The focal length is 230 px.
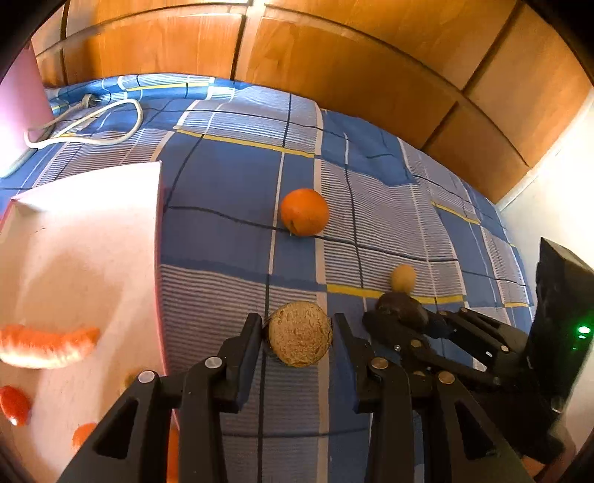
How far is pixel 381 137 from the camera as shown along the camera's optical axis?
1.031 ft

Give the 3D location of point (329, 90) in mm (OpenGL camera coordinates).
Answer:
(57, 278, -300)

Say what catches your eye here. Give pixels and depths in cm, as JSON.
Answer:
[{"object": "rough brown fruit", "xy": [299, 338], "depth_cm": 11.0}]

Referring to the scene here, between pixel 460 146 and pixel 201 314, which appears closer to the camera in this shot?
pixel 201 314

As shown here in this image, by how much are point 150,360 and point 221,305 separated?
61 millimetres

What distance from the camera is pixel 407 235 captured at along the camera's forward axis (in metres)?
0.24

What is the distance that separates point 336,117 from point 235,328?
332 millimetres

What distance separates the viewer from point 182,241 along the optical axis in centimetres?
15.6

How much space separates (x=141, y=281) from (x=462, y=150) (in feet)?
1.95

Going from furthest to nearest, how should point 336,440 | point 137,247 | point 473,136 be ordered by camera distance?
point 473,136, point 137,247, point 336,440

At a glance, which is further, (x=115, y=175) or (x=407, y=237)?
(x=407, y=237)

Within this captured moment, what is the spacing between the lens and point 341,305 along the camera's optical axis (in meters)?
0.17

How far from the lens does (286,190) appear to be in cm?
21.5

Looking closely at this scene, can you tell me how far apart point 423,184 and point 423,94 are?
0.600ft

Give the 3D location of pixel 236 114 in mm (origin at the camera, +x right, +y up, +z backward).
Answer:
(-73, 179, -237)

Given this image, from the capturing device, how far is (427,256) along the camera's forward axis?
0.23 metres

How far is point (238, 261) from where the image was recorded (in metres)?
0.16

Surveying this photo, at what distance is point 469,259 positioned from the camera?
264 millimetres
